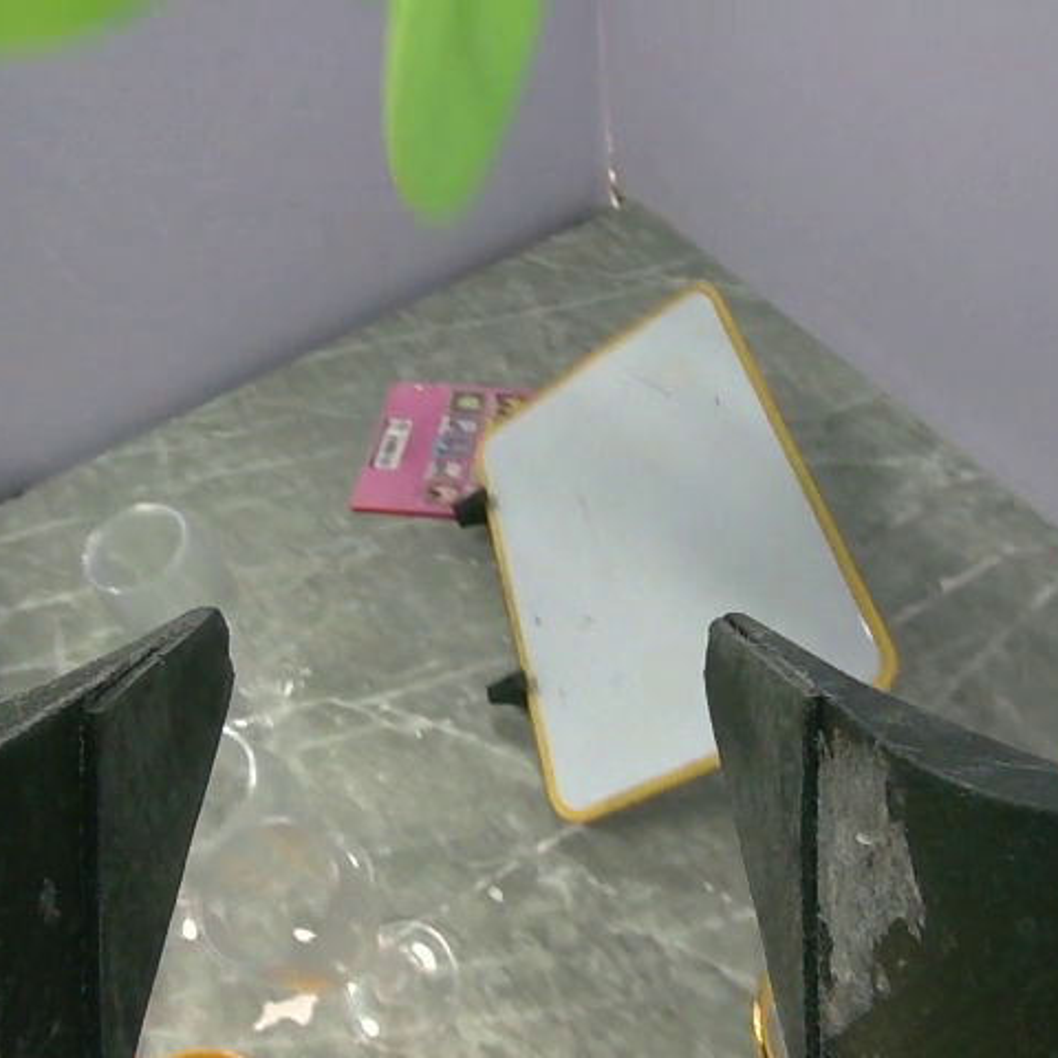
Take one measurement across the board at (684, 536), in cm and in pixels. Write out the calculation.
Physical size ≈ 21.0 cm
Edges: (512, 619), (811, 477)
Size in the image = √((811 − 512)² + (619 − 477)²) = 331 px
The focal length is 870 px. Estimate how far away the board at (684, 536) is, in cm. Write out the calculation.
Depth = focal length × physical size ÷ size in the image = 870 × 21.0 ÷ 331 = 55.2 cm
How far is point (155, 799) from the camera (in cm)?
12.1
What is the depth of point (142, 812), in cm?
11.7
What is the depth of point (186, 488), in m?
0.74
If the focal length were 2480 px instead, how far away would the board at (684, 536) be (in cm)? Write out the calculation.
Depth = focal length × physical size ÷ size in the image = 2480 × 21.0 ÷ 331 = 157.3 cm
